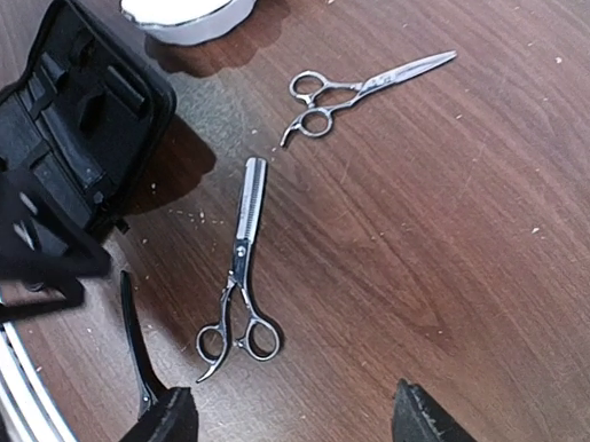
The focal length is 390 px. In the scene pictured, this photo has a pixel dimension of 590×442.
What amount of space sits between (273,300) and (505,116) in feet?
0.769

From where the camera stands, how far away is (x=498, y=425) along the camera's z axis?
228 millimetres

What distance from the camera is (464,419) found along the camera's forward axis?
23.2 cm

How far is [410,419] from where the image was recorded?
77 mm

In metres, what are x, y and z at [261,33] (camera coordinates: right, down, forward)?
(-0.029, -0.166, 0.316)

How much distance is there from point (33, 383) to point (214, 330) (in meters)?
0.179

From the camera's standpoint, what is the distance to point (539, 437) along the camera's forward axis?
221mm

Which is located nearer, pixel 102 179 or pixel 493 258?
pixel 493 258

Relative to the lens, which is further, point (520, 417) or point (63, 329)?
point (63, 329)

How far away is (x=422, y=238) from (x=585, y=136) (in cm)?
18.5

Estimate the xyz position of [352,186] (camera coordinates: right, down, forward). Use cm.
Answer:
(4.1, -2.5, 27.7)

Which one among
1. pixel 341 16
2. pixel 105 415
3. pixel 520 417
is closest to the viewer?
pixel 520 417

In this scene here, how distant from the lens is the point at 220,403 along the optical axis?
25.0 centimetres

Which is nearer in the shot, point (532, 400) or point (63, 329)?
point (532, 400)

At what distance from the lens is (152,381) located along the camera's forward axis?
25.7cm

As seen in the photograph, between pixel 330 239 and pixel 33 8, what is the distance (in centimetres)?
47.1

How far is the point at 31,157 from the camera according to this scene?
30.0 cm

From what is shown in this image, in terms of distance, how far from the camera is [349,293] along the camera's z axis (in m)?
0.260

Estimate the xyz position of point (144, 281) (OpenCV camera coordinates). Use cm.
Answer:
(-11.2, 4.6, 27.5)

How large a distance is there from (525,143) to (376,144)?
0.126 m

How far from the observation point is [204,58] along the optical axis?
0.316 metres

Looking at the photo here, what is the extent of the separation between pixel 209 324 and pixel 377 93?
21.7cm

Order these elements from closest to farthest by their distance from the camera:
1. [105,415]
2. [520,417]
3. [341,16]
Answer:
[520,417] → [105,415] → [341,16]
